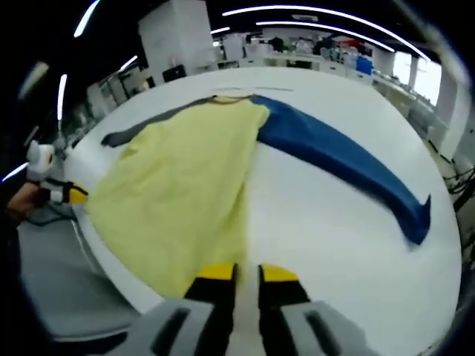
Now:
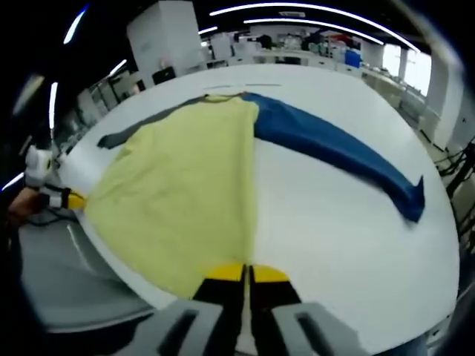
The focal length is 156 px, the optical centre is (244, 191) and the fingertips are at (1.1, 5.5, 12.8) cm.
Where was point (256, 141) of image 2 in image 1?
[259, 145]
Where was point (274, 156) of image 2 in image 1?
[277, 162]
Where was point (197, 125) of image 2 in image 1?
[203, 128]
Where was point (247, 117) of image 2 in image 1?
[253, 121]
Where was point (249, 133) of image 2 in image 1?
[253, 137]
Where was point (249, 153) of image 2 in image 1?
[252, 158]
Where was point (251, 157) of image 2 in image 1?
[253, 162]
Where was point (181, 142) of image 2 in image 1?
[187, 145]
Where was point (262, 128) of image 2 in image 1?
[267, 132]
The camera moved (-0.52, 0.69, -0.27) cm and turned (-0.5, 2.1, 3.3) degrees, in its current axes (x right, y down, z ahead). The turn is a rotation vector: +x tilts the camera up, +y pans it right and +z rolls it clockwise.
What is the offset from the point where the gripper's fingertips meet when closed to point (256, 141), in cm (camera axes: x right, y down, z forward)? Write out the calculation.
In image 1: (259, 145)
Lens distortion: small
With the camera's turn undone = (259, 145) rotated by (0.5, -2.1, -3.3) degrees = (251, 143)
Parallax in x = 251 − 256 = -5 px, too small to triangulate
Estimated depth ≈ 22.5 cm
Right of the camera ≈ 1.8 cm
Down from the camera ≈ -7.6 cm
Offset = (right, down, depth) − fingertips = (1.8, -7.6, 22.5) − (1.1, 5.5, 12.8) = (0.7, -13.1, 9.7) cm
Between the fingers? no
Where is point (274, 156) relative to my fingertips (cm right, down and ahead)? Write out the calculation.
In image 1: (277, 162)
Lens distortion: small
With the camera's turn undone = (277, 162) rotated by (0.5, -2.1, -3.3) degrees = (269, 159)
Parallax in x = 269 − 274 = -5 px, too small to triangulate
Estimated depth ≈ 19.9 cm
Right of the camera ≈ 3.9 cm
Down from the camera ≈ -4.6 cm
Offset = (right, down, depth) − fingertips = (3.9, -4.6, 19.9) − (1.1, 5.5, 12.8) = (2.8, -10.1, 7.1) cm
Between the fingers? no
